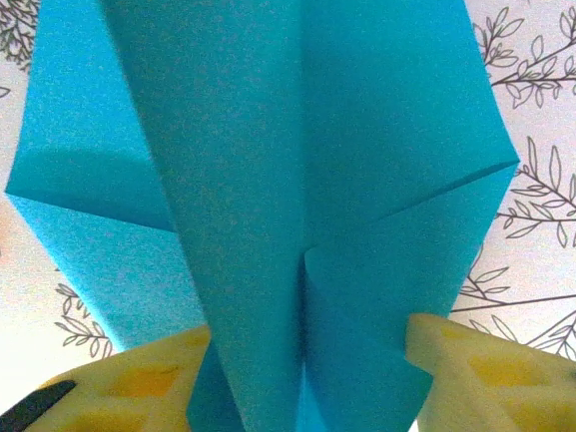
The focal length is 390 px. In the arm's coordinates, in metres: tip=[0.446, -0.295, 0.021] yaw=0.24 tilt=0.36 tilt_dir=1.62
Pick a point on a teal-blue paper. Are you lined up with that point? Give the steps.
Teal-blue paper: pixel (309, 92)
Where the gripper would land: (324, 335)
Offset right in the picture ≈ -0.002 m
Offset up in the picture ≈ 0.057 m
Picture right, in the arm's axes = (cos(yaw), sin(yaw)) = (cos(0.24), sin(0.24)) = (0.971, 0.238)
Picture up, in the arm's axes = (-sin(yaw), cos(yaw)) = (-0.238, 0.971)
Move = offset right * picture right + offset up * picture up = -0.002 * (0.971, 0.238) + 0.057 * (-0.238, 0.971) = (-0.016, 0.055) m
New position = tip + move = (0.446, -0.295) + (-0.016, 0.055) = (0.430, -0.240) m
Length of the move = sqrt((-0.016)^2 + 0.055^2) = 0.057 m
Lined up (within 0.02 m)? 0.057 >= 0.02, so no
